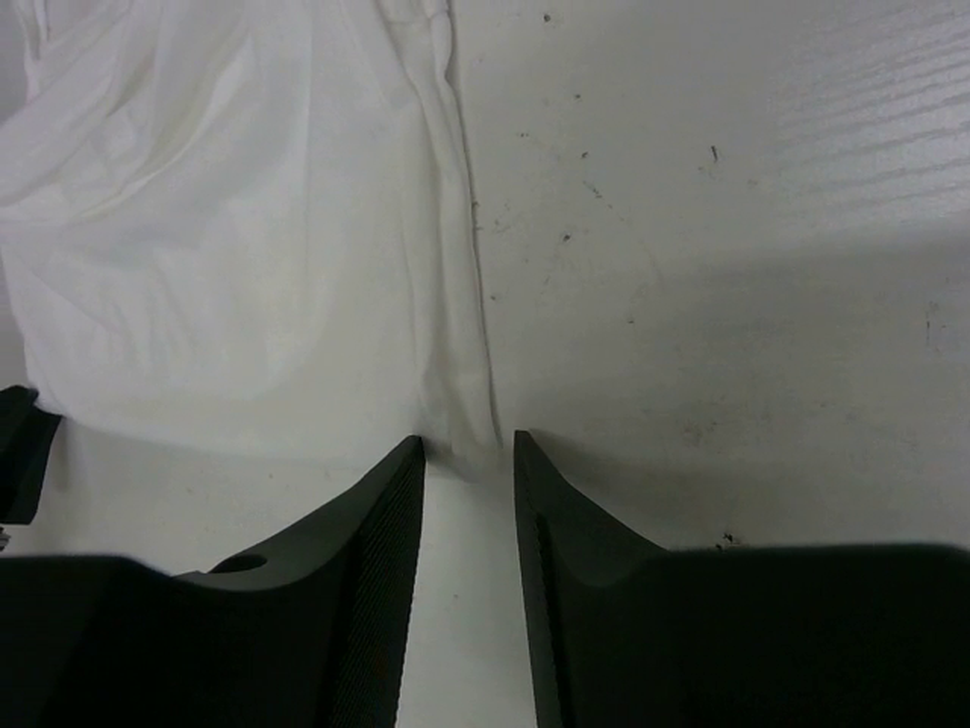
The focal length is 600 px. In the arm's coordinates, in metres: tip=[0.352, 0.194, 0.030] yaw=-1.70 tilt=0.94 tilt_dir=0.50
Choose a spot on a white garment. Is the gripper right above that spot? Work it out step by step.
White garment: at (237, 249)
Spot straight below the gripper: (493, 437)
Gap right in the picture ≈ -0.114 m
Gap up in the picture ≈ 0.054 m
Picture right, in the arm's axes = (cos(yaw), sin(yaw)) = (cos(-1.70), sin(-1.70)) = (-0.129, -0.992)
Picture up, in the arm's axes = (-sin(yaw), cos(yaw)) = (0.992, -0.129)
Move = gap right * picture right + gap up * picture up = -0.114 * (-0.129, -0.992) + 0.054 * (0.992, -0.129) = (0.068, 0.106) m
Target = tip + move = (0.352, 0.194) + (0.068, 0.106) = (0.420, 0.300) m
Length of the move = sqrt(0.068^2 + 0.106^2) = 0.126 m
Lined up (within 0.02 m)? 0.126 >= 0.02, so no
